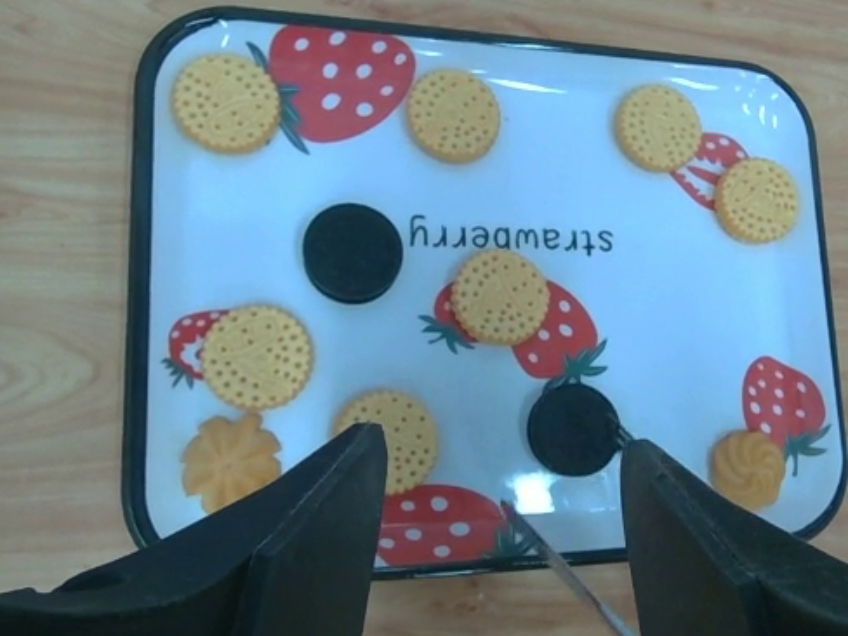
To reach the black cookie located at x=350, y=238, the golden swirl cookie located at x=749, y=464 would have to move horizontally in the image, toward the left.
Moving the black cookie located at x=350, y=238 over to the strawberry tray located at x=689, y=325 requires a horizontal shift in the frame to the right.
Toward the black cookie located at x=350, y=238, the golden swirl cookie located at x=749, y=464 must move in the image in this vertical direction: up.
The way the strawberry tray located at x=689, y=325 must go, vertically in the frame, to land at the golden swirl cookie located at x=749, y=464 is down.
